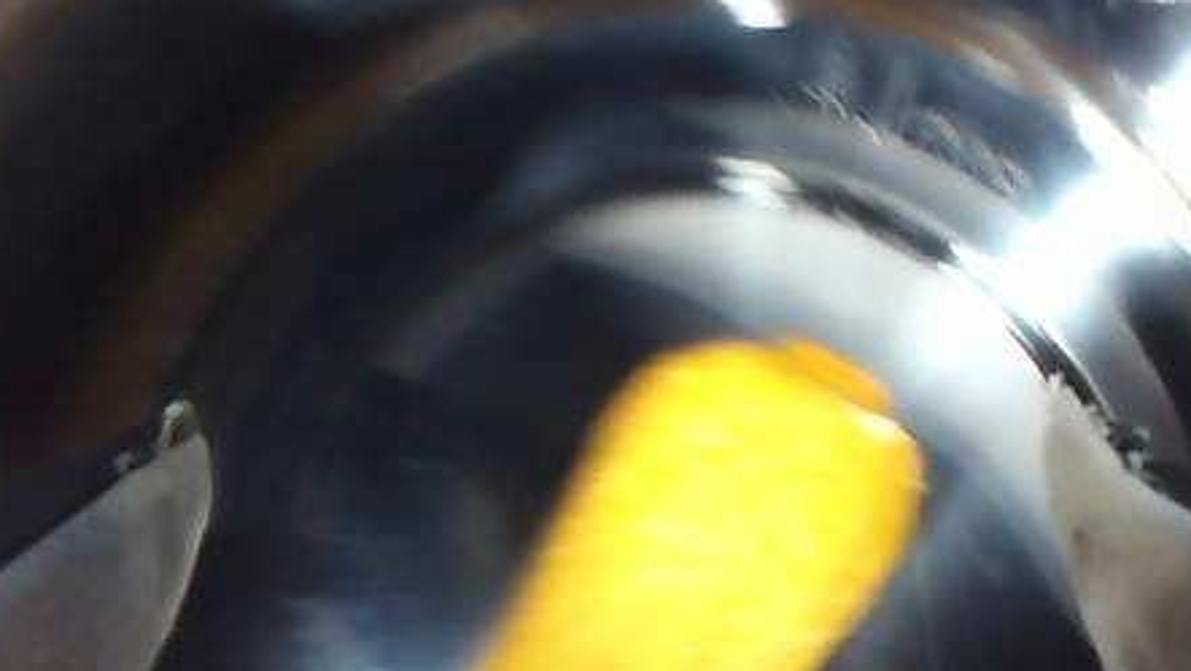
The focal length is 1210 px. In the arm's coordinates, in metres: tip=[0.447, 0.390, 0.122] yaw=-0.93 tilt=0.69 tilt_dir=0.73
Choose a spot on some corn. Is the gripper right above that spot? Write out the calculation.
Corn: at (699, 586)
Where the gripper would land: (643, 460)
Offset right in the image ≈ 0.006 m
Offset up in the image ≈ -0.015 m
Image right, in the arm's axes = (cos(yaw), sin(yaw)) = (cos(-0.93), sin(-0.93)) = (0.598, -0.802)
Image up, in the arm's axes = (-sin(yaw), cos(yaw)) = (0.802, 0.598)
Move = offset right × image right + offset up × image up = 0.006 × (0.598, -0.802) + (-0.015) × (0.802, 0.598) = (-0.008, -0.014) m
Goal = tip + move = (0.447, 0.390) + (-0.008, -0.014) = (0.439, 0.376) m
Distance to move = √((-0.008)² + (-0.014)²) = 0.016 m
Lined up (within 0.02 m)? 0.016 < 0.02, so yes
